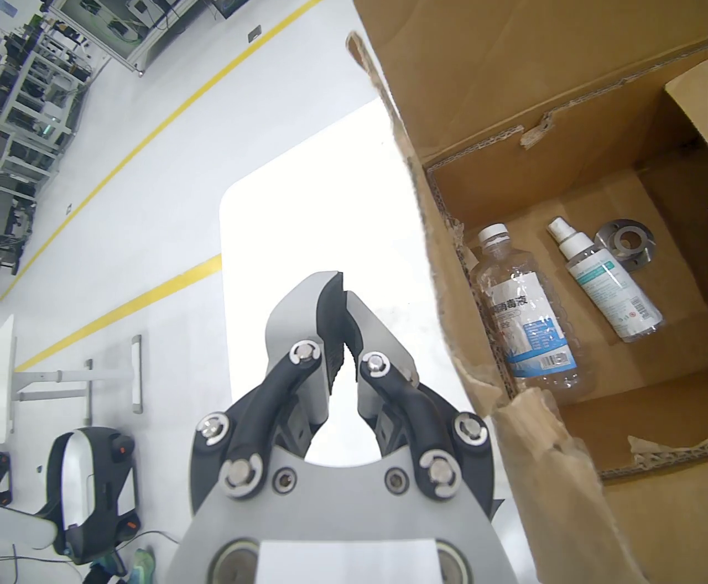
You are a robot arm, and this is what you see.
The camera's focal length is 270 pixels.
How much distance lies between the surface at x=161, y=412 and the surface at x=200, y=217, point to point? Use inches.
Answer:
46.1 in
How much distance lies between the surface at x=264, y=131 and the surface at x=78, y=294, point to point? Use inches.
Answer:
88.1 in
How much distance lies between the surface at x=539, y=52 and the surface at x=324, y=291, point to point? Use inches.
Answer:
7.8 in
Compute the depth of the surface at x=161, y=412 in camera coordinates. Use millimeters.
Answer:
1474 mm
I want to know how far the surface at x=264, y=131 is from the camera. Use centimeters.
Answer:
146.5 cm
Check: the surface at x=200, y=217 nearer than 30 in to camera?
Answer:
No
